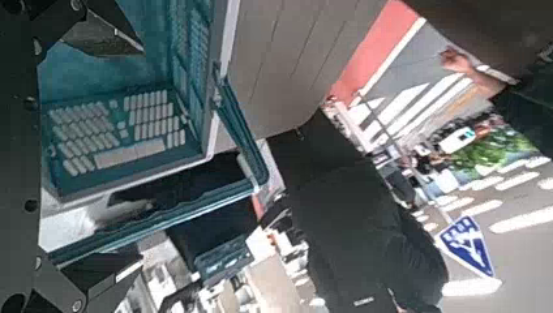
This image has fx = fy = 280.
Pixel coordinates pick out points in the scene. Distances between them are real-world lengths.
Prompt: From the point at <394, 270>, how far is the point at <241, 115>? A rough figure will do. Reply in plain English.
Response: A string stretched from the point at <394, 270> to the point at <241, 115> would measure 967 mm.

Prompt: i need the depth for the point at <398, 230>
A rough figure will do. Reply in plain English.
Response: Seen from the camera, the point at <398, 230> lies at a depth of 1057 mm.

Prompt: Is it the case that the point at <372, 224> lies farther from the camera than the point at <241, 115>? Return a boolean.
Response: true

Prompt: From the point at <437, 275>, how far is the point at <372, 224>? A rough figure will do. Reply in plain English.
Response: Taking depth into account, the point at <437, 275> and the point at <372, 224> are 290 mm apart.

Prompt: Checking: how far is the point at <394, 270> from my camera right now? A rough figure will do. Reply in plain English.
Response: In this image, the depth of the point at <394, 270> is roughly 1007 mm.

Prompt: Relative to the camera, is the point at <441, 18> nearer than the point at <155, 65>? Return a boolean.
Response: false

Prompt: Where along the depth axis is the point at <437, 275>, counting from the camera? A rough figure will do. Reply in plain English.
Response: The camera depth at the point at <437, 275> is 1013 mm.

